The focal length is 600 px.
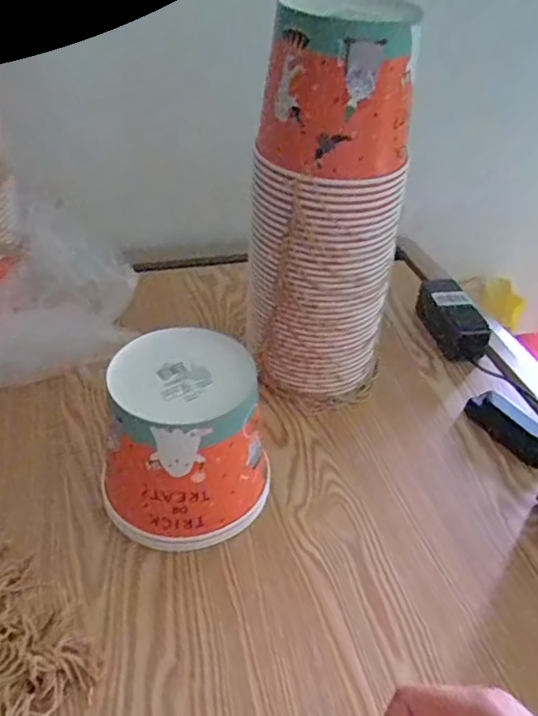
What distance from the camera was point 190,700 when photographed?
18.20 inches

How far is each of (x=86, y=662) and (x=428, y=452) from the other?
40.5cm

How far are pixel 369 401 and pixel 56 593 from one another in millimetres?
402

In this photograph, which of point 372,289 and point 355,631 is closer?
point 355,631

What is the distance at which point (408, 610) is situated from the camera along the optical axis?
52.6 cm

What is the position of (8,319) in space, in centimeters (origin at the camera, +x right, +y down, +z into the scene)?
(-29.1, -4.4, 67.0)

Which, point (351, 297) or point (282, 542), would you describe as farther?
point (351, 297)

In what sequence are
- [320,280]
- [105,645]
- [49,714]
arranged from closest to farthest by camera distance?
[49,714], [105,645], [320,280]

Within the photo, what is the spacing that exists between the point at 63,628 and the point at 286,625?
0.183m

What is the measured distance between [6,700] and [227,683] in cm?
16.0

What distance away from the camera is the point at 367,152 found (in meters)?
0.566

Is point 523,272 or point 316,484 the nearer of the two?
point 316,484

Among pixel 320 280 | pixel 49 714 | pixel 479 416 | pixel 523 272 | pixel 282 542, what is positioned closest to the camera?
pixel 49 714

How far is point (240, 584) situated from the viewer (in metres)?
0.540

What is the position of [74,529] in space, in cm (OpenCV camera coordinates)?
(-18.4, 16.2, 57.1)

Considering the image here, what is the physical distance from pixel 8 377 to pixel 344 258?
15.58 inches

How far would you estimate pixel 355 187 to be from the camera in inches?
22.80

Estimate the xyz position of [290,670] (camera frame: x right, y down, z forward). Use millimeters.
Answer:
(18, 249, 483)

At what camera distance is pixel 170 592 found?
528mm

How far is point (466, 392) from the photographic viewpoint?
0.751 m

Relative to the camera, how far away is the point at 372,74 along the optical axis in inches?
20.33

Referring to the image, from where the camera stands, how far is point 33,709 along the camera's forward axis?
17.25 inches

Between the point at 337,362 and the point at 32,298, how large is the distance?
15.13 inches
